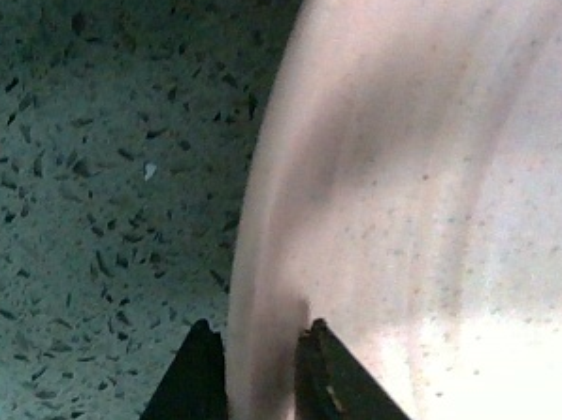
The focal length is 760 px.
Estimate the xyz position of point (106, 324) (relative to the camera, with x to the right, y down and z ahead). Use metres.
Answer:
(-0.026, 0.017, 0.108)

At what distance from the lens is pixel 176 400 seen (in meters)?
0.081

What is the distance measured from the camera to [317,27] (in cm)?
8.4

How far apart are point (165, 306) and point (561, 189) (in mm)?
60

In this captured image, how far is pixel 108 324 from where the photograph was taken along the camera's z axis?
0.108m

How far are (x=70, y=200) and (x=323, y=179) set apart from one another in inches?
1.36

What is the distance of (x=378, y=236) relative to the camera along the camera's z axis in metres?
0.108

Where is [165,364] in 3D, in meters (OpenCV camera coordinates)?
(-0.017, 0.023, 0.112)

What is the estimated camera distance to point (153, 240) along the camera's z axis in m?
0.106

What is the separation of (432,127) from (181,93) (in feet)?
0.113

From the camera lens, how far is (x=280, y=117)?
3.37 inches

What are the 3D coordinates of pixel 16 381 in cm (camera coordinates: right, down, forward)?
(-3.9, 2.6, 10.8)

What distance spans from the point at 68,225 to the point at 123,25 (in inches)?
1.12

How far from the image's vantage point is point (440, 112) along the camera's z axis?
10.6 centimetres

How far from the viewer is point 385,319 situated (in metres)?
0.113

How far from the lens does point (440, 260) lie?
11.4 centimetres

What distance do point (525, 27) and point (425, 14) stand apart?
1.7cm

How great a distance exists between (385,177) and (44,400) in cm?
6.0
